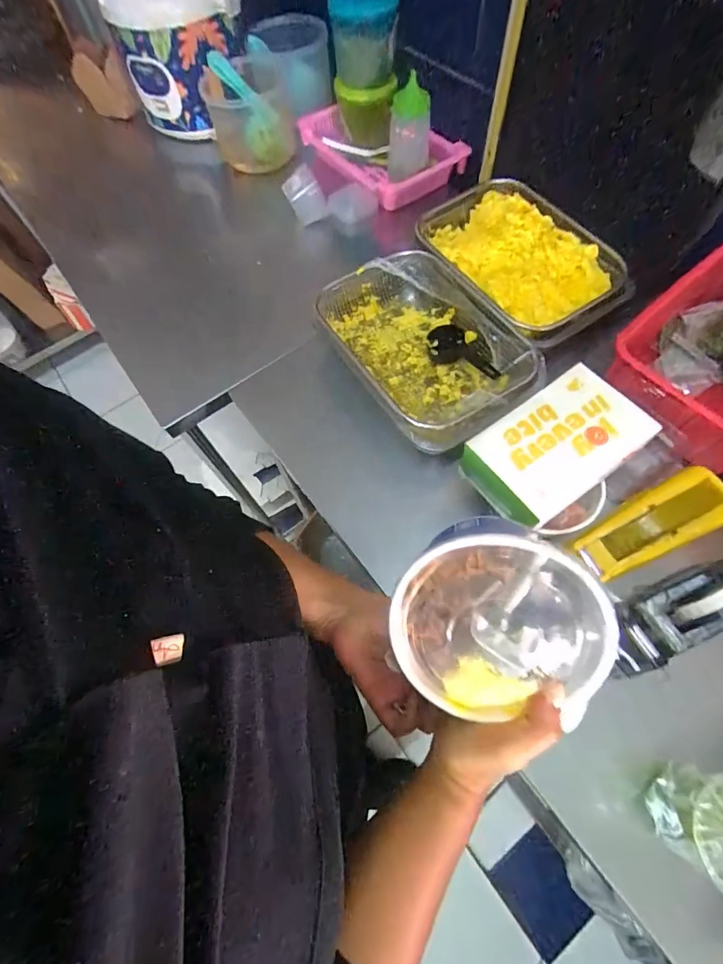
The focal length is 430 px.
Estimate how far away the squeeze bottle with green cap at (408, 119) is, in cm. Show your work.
Edges: (414, 70), (407, 179)
True size ≈ 19.6 cm
Size in the image = √((414 − 407)² + (179 − 70)²) = 109 px
Distance = focal length × true size / size in the image = 430 × 19.6 / 109 = 77.3 cm
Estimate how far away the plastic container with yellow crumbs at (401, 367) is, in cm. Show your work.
Edges: (365, 263), (492, 422)
True size ≈ 29.3 cm
Size in the image = √((492 − 365)² + (422 − 263)²) = 203 px
Distance = focal length × true size / size in the image = 430 × 29.3 / 203 = 62.1 cm
